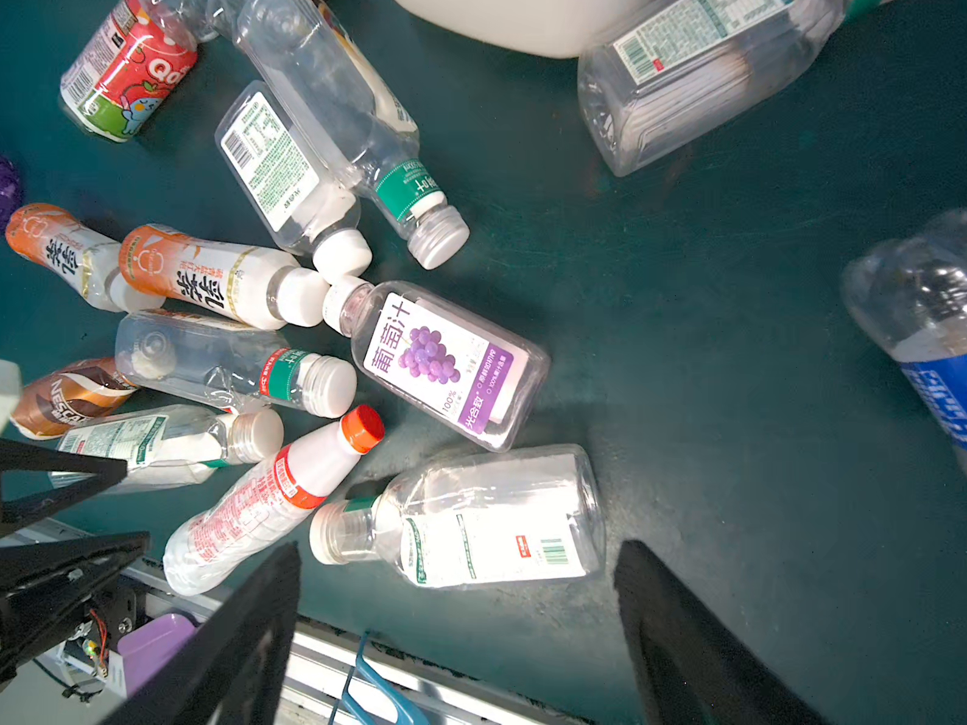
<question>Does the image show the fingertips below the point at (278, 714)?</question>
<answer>No</answer>
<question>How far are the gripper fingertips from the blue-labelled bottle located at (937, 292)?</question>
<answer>Approximately 22.2 centimeters</answer>
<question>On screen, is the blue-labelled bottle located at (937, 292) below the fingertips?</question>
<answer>No</answer>
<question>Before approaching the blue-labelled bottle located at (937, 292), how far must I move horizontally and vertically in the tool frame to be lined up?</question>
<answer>Right: 20.0 centimeters; up: 2.5 centimeters</answer>
